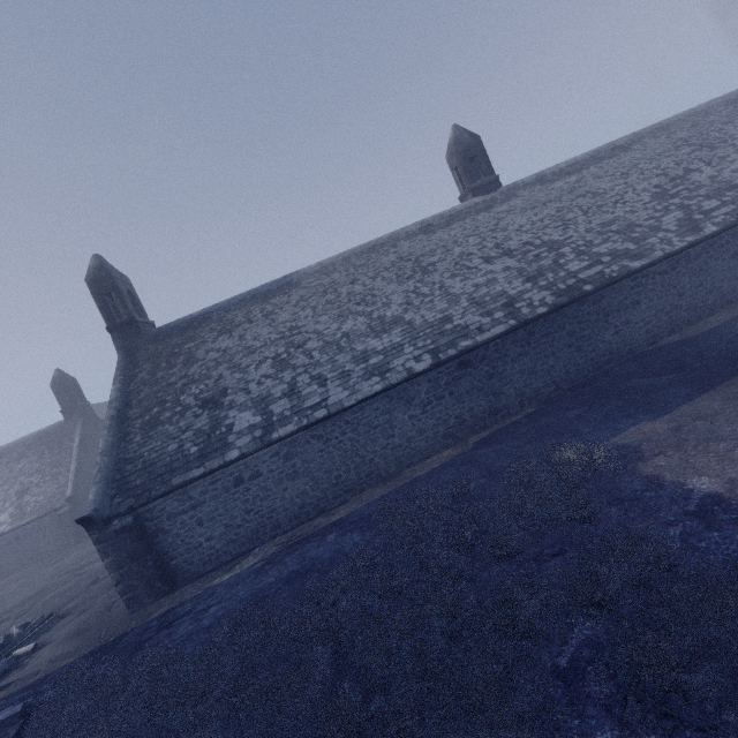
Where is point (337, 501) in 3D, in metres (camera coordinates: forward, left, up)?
(12.16, 1.05, -4.35)

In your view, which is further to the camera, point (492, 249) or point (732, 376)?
point (492, 249)

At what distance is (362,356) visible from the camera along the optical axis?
13.3 m

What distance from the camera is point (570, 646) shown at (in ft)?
15.0

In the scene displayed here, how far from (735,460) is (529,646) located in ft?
16.7

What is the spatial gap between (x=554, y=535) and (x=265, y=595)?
6.58 meters

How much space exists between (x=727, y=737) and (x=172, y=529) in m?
12.5

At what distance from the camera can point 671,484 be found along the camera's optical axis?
6465 millimetres

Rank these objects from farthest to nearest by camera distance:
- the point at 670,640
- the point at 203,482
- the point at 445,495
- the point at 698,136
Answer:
the point at 698,136 > the point at 203,482 > the point at 445,495 > the point at 670,640

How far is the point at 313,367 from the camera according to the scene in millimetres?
13508

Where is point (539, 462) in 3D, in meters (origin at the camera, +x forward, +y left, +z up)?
(8.38, -3.86, -2.13)

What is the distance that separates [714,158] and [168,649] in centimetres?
2787

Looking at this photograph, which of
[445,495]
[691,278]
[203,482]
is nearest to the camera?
[445,495]

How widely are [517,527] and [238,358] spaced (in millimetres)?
11687

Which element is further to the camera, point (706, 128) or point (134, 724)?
point (706, 128)

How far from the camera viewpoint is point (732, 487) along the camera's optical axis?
230 inches

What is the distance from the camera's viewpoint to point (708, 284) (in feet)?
46.3

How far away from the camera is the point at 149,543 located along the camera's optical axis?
11.2m

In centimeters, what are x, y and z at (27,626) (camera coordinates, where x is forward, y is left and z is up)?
(1338, 1239, -934)

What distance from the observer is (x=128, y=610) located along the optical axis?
11.0 meters

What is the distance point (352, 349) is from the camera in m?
13.7

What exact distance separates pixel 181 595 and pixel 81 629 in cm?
394

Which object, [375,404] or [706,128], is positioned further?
[706,128]
